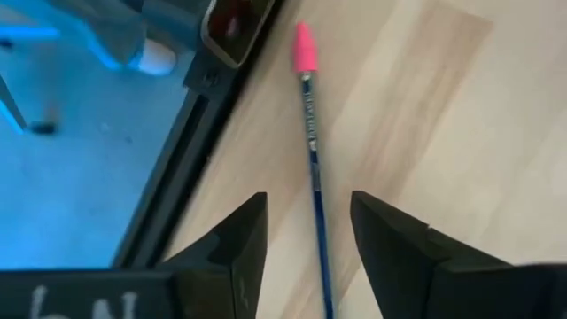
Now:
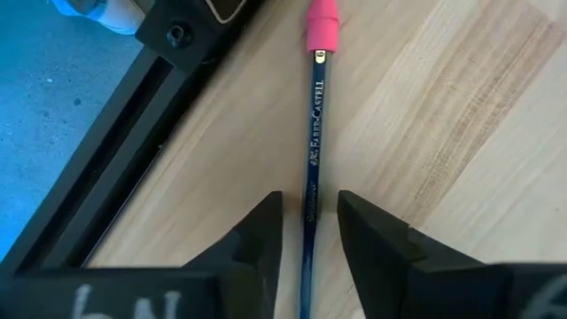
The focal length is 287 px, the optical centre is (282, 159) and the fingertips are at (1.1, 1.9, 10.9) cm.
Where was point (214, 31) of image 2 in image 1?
[232, 71]
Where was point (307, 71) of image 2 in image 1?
[299, 88]
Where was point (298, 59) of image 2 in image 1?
[292, 82]
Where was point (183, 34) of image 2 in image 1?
[213, 77]
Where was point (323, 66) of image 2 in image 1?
[310, 81]
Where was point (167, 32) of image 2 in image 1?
[203, 77]
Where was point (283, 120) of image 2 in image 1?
[287, 124]
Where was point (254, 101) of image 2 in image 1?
[266, 115]
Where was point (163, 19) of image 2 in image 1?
[199, 70]
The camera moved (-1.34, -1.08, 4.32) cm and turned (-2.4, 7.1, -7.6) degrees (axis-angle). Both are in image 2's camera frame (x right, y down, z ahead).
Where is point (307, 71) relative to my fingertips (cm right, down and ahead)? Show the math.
Same point in image 1: (299, 88)
Lens distortion: small
With the camera's turn undone = (299, 88) rotated by (2.4, -7.1, 7.6) degrees = (274, 76)
Parallax in x = 274 - 307 = -33 px
Pixels from centre = 274 - 282 = -8 px
Depth = (focal length * move right - pixels from centre * move ahead) / parallax = (287 * (-1.34) - (-8) * 4.32) / (-33) = (-384.58 - (-34.56)) / (-33) = -350.02 / (-33) = 10.6 cm
Right of the camera = (x - centre x) * depth / focal length = (307 - 282) * 10.6 / 287 = 0.9 cm
Down from the camera = (y - centre y) * depth / focal length = (71 - 159) * 10.6 / 287 = -3.3 cm
From the fingertips = (right, down, depth) - fingertips = (0.9, -3.3, 10.6) - (1.1, 1.9, 10.9) = (-0.2, -5.2, -0.3) cm
If I closed now, would that point be between the fingertips? no
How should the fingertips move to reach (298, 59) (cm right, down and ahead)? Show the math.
Same point in image 1: (292, 82)
Lens distortion: small
With the camera's turn undone = (292, 82) rotated by (2.4, -7.1, 7.6) degrees = (267, 69)
Parallax in x = 267 - 298 = -31 px
Pixels from centre = 267 - 282 = -15 px
Depth = (focal length * move right - pixels from centre * move ahead) / parallax = (287 * (-1.34) - (-15) * 4.32) / (-31) = (-384.58 - (-64.8)) / (-31) = -319.78 / (-31) = 10.3 cm
Right of the camera = (x - centre x) * depth / focal length = (298 - 282) * 10.3 / 287 = 0.6 cm
Down from the camera = (y - centre y) * depth / focal length = (59 - 159) * 10.3 / 287 = -3.6 cm
From the fingertips = (right, down, depth) - fingertips = (0.6, -3.6, 10.3) - (1.1, 1.9, 10.9) = (-0.5, -5.5, -0.6) cm
If I closed now, would that point be between the fingertips? no
